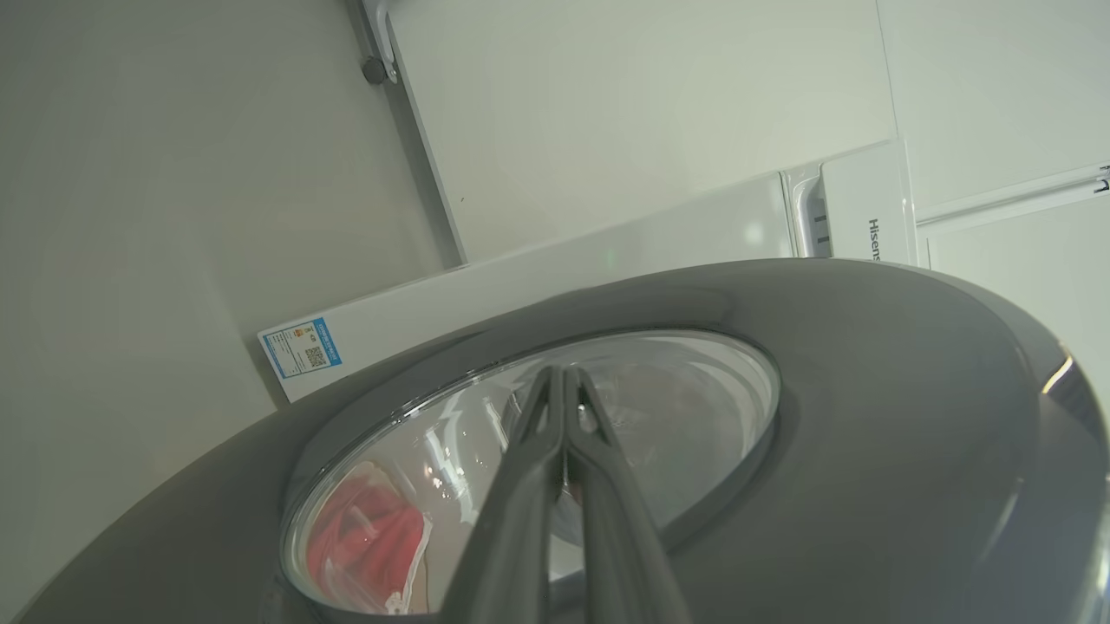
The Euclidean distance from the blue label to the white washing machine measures four hundred twenty-five millimetres.
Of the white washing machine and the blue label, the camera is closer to the white washing machine.
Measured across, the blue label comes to sixty-four millimetres.
